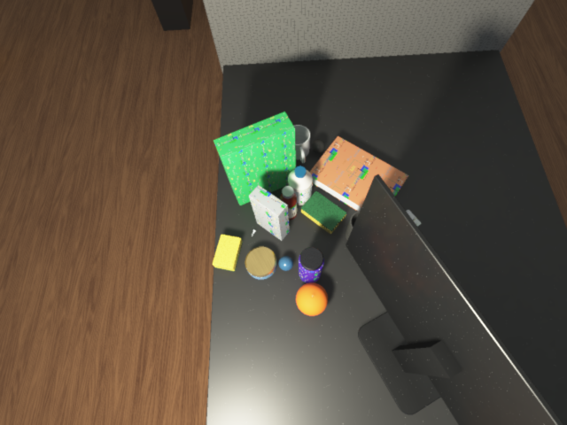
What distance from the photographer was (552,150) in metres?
1.803

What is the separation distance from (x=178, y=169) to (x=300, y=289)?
1.235 metres

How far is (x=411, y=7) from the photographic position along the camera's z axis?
106.5cm

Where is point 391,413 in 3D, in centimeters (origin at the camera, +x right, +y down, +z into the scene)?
(25.2, 46.9, 80.1)

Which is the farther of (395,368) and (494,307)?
(494,307)

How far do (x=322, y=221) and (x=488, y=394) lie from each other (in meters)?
0.544

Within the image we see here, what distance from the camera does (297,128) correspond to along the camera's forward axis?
41.27 inches

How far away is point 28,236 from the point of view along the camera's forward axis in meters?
1.730

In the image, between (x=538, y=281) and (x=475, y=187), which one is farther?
(x=475, y=187)

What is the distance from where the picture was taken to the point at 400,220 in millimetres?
540

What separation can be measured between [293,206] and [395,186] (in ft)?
1.017

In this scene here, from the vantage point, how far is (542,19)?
217.6 cm

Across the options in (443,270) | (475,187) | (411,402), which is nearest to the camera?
(443,270)

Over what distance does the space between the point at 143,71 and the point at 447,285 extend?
2217 millimetres

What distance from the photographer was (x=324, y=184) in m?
1.003

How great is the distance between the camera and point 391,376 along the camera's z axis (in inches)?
32.37

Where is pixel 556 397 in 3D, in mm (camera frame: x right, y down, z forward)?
(638, 431, 801)

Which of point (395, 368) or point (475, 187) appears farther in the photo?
point (475, 187)

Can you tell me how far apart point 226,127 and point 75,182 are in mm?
1169

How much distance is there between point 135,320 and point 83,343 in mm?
239

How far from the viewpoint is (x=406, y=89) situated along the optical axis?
1.172m

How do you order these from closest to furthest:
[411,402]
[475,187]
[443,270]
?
1. [443,270]
2. [411,402]
3. [475,187]

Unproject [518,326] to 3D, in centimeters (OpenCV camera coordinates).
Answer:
(59.3, 28.7, 86.4)
